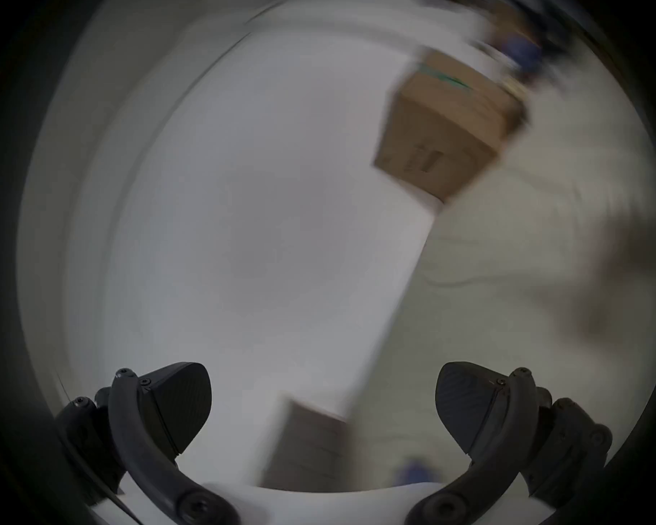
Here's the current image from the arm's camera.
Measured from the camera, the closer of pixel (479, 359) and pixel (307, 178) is pixel (479, 359).
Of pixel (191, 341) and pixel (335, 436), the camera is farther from pixel (191, 341).
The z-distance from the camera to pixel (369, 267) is 1133 mm.
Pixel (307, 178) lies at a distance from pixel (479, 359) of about 1210 mm.
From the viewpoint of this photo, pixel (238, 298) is 1196 mm away.
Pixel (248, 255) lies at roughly 1203 mm from the camera.
